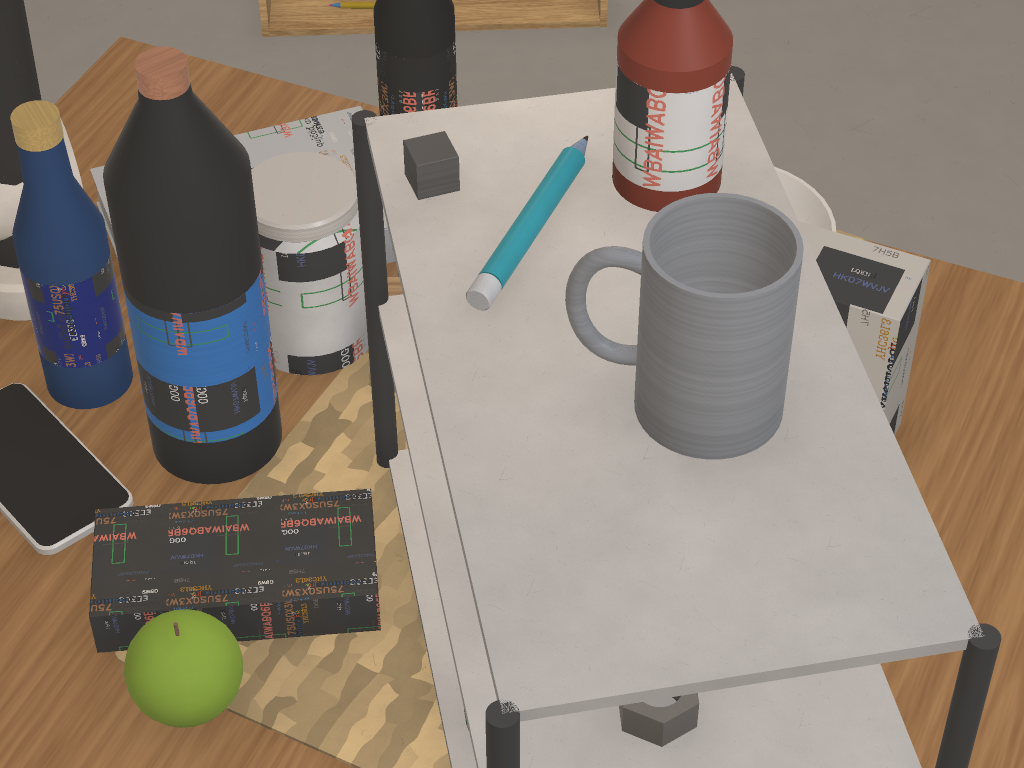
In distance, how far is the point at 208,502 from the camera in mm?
1313

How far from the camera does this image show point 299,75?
3238 mm

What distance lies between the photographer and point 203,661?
1.197 metres

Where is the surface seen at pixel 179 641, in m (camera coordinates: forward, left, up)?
(1.200, 0.193, -0.149)

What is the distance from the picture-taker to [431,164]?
1.119m

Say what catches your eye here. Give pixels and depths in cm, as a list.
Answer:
- phone [49, 475]: 137.3 cm
- jar [311, 261]: 136.5 cm

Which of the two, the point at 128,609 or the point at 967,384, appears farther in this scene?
the point at 967,384

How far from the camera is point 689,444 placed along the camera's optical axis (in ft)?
3.252

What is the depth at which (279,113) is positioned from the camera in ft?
5.456

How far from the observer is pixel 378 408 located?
1345mm

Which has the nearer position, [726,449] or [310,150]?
[726,449]

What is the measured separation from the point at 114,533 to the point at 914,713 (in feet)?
1.656

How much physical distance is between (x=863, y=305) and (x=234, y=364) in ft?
1.296

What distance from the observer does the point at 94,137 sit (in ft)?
5.387

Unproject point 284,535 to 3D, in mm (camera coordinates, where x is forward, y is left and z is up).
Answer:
(1293, 142, -95)

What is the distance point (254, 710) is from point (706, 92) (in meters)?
0.464

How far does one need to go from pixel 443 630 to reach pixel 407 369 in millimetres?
166

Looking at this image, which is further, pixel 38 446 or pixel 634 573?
pixel 38 446
